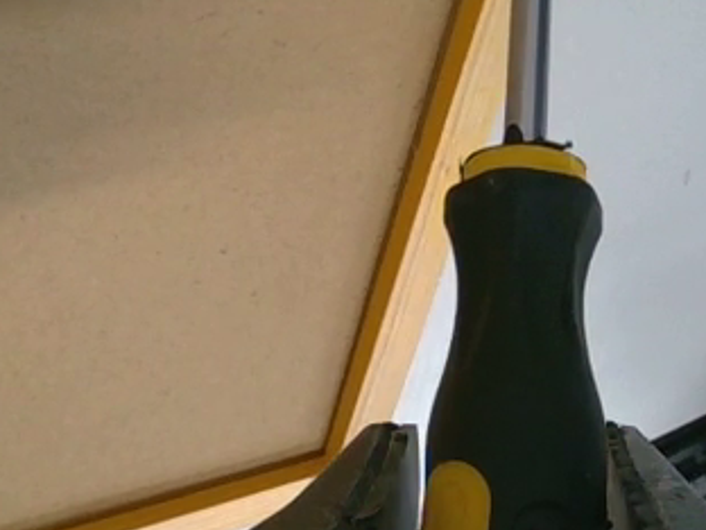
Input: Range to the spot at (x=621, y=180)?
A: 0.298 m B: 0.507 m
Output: A: 0.298 m
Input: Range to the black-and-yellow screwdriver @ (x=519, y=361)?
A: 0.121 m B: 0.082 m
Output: A: 0.121 m
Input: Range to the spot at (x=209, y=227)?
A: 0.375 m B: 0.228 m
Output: B: 0.228 m
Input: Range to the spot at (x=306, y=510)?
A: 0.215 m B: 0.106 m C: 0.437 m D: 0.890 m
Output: B: 0.106 m
